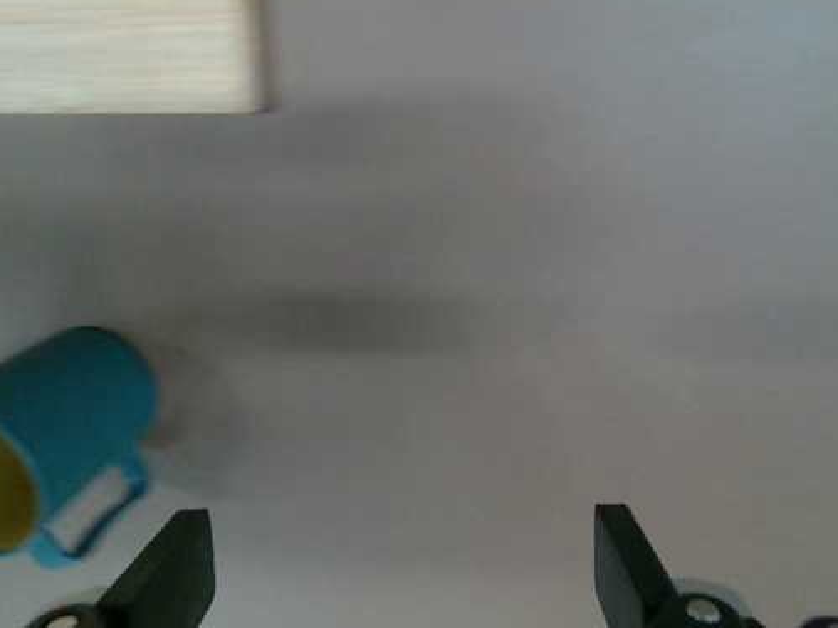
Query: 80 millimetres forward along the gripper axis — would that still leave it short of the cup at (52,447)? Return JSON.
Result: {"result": true}
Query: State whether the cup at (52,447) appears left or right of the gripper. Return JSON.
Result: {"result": "left"}
